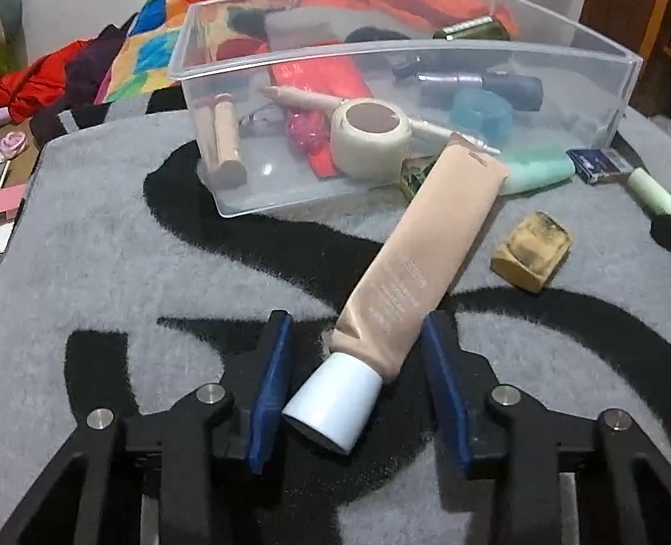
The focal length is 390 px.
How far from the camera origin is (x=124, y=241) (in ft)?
0.517

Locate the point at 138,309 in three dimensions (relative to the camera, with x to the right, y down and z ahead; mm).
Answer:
(-76, 16, 135)

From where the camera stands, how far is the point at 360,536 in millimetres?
86

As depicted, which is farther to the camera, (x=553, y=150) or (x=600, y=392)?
(x=553, y=150)

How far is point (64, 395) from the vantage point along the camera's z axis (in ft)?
0.359

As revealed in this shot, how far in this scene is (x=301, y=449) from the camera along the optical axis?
103mm

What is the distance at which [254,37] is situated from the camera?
0.233 m

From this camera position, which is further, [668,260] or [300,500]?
[668,260]

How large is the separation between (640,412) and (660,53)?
155.2cm

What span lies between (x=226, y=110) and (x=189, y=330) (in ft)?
0.264

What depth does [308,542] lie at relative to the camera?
8.5 cm

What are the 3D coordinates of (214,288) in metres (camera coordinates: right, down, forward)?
(-0.046, 0.007, 0.142)

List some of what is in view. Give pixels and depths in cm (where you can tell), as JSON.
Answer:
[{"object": "beige tube", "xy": [422, 252], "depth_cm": 12.8}, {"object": "floor", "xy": [17, 170]}, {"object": "clear bin", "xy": [578, 52]}, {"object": "yellow-brown block", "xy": [532, 250], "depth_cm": 13.9}]

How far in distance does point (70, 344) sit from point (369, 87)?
0.156m

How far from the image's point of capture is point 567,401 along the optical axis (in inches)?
4.23

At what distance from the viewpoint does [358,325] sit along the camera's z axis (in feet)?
0.361

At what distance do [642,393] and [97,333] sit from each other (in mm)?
207
